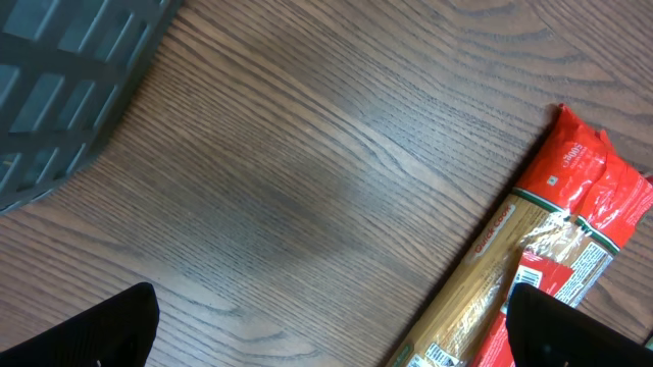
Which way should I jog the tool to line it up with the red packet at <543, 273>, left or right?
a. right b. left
a
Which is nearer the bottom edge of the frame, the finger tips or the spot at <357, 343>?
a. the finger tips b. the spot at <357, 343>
b
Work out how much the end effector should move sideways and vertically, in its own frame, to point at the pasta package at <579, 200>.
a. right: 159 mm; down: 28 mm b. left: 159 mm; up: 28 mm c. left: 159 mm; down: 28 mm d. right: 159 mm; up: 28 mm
a
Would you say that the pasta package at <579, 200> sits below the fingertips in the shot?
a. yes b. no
b
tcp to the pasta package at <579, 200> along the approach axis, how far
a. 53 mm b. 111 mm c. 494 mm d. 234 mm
b
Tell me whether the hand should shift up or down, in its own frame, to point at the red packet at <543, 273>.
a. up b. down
b
